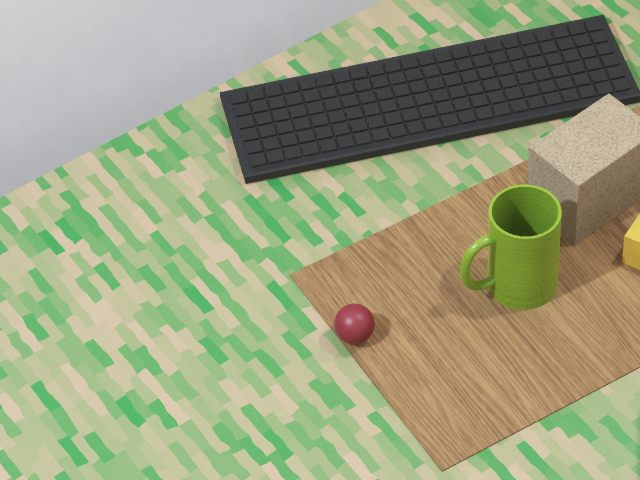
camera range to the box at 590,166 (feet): 7.2
